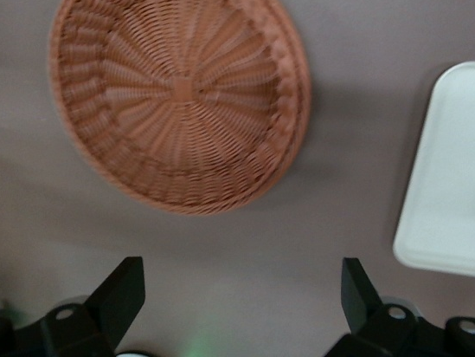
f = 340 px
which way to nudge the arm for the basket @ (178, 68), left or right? left
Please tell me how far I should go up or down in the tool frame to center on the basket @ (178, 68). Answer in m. 0.111 up
